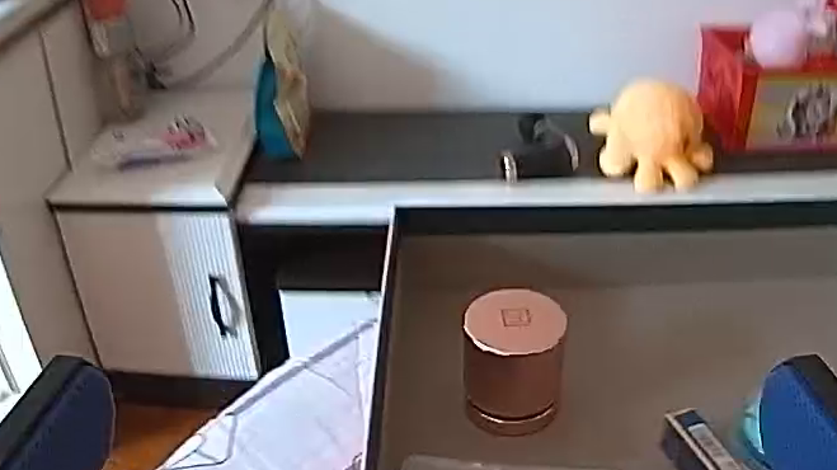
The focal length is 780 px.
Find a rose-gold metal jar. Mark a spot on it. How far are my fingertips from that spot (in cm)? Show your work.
Where the fingertips would meet: pixel (428, 339), depth ~ 13.1 cm
Rose-gold metal jar: pixel (515, 329), depth ~ 33.5 cm
Ahead = object depth - fingertip depth = 33.5 - 13.1 = 20.4 cm
Right of the fingertips ~ 3.7 cm
Down from the fingertips ~ 5.0 cm
Distance = sqrt(ahead**2 + right**2 + down**2) = sqrt(20.4**2 + 3.7**2 + 5.0**2) = 21.3 cm
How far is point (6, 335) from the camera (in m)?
1.04
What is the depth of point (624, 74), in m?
1.45
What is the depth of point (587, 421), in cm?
34.8
